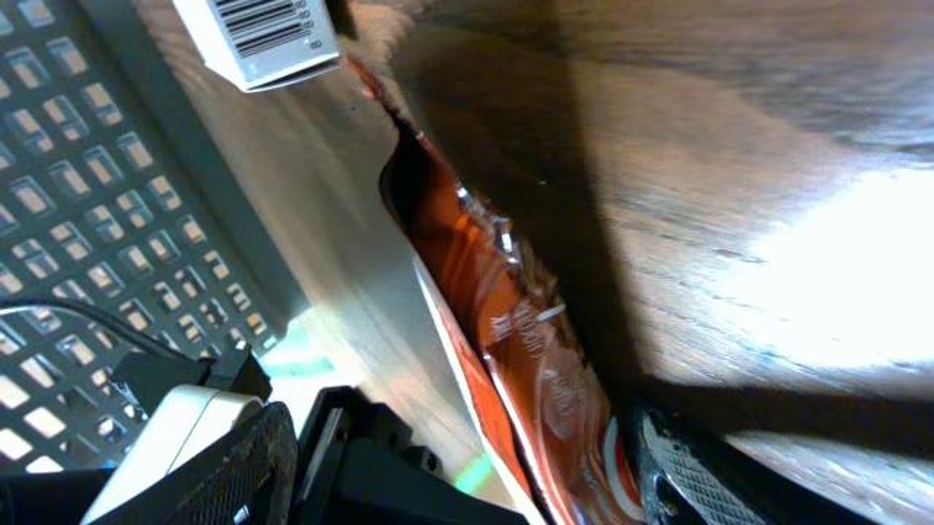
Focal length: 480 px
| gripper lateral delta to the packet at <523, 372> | 0.01 metres to the right. |
